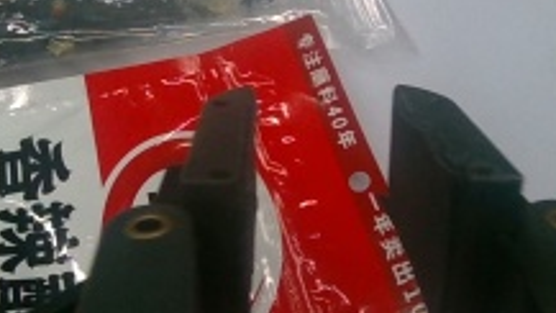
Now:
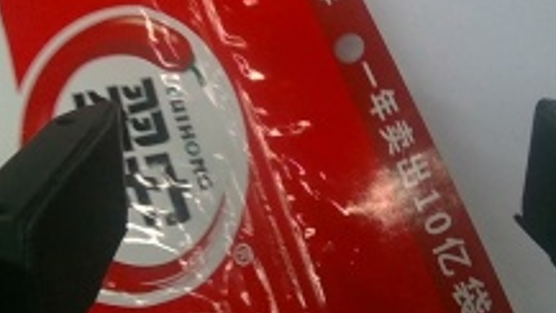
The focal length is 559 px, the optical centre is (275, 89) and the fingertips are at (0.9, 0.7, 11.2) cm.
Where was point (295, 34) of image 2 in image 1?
[319, 167]
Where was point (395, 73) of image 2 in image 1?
[392, 202]
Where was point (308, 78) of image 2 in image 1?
[327, 200]
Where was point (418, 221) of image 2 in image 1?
[406, 309]
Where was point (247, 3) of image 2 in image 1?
[284, 141]
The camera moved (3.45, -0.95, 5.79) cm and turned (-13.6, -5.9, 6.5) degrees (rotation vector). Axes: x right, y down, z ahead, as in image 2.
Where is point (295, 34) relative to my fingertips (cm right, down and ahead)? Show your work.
In image 1: (319, 167)
Lens distortion: small
With the camera's turn undone = (319, 167) rotated by (13.6, 5.9, -6.5) degrees = (379, 25)
Shift in x = 379 − 295 = 84 px
Pixels from centre = 379 − 275 = 104 px
Depth = (focal length × move right − pixels from centre × move ahead) / shift = (559 × 3.45 − 104 × 5.79) / 84 = (1928.55 − 602.16) / 84 = 1326.39 / 84 = 15.8 cm
Right of the camera = (x − centre x) × depth / focal length = (295 − 275) × 15.8 / 559 = 0.6 cm
Down from the camera = (y − centre y) × depth / focal length = (34 − 89) × 15.8 / 559 = -1.6 cm
From the fingertips = (right, down, depth) − fingertips = (0.6, -1.6, 15.8) − (0.9, 0.7, 11.2) = (-0.3, -2.3, 4.6) cm
Would closing now pinch that exact spot? no
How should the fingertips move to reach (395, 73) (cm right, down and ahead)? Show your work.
In image 1: (392, 202)
Lens distortion: small
With the camera's turn undone = (392, 202) rotated by (13.6, 5.9, -6.5) degrees = (456, 52)
Shift in x = 456 − 395 = 61 px
Pixels from centre = 456 − 275 = 181 px
Depth = (focal length × move right − pixels from centre × move ahead) / shift = (559 × 3.45 − 181 × 5.79) / 61 = (1928.55 − 1047.99) / 61 = 880.56 / 61 = 14.4 cm
Right of the camera = (x − centre x) × depth / focal length = (395 − 275) × 14.4 / 559 = 3.1 cm
Down from the camera = (y − centre y) × depth / focal length = (73 − 89) × 14.4 / 559 = -0.4 cm
From the fingertips = (right, down, depth) − fingertips = (3.1, -0.4, 14.4) − (0.9, 0.7, 11.2) = (2.2, -1.1, 3.2) cm
Would closing now pinch that exact spot? no
